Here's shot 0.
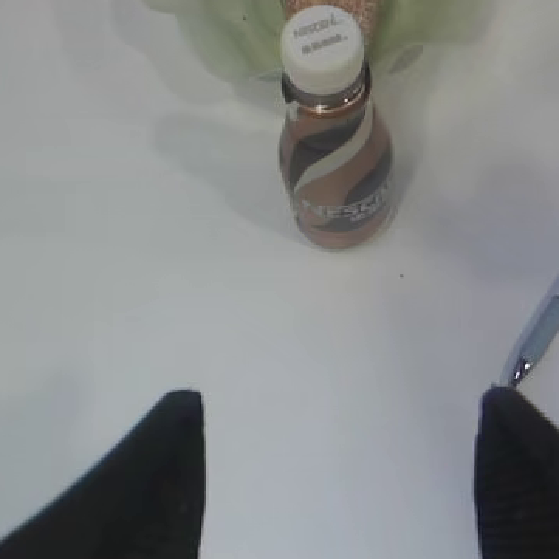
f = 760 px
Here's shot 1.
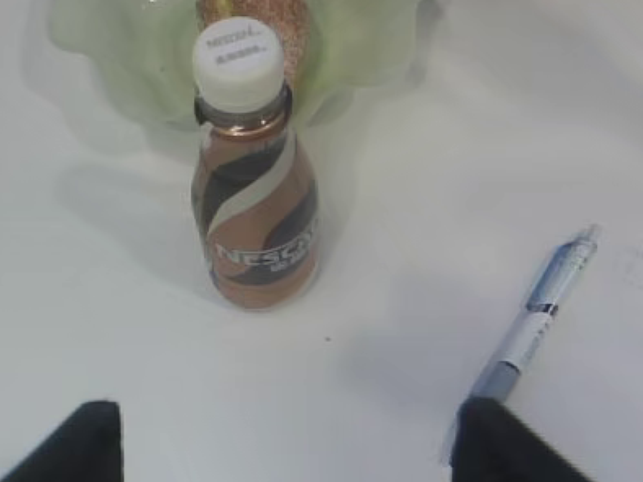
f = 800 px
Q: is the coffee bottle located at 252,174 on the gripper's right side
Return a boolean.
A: False
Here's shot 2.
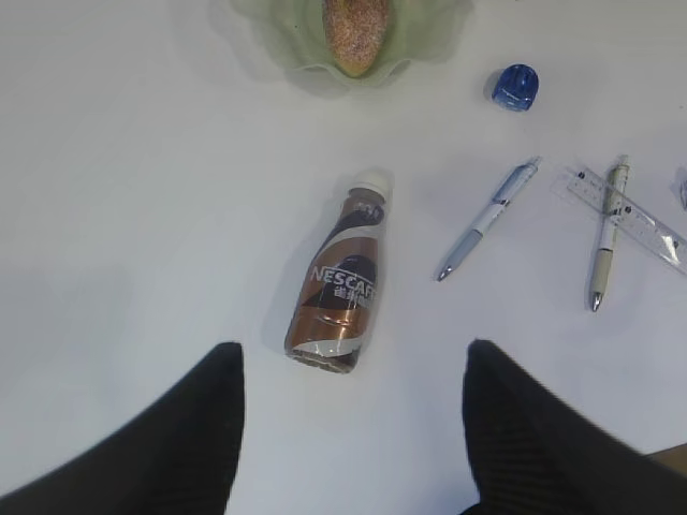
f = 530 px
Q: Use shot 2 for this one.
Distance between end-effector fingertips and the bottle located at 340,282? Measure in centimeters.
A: 27.5 centimetres.
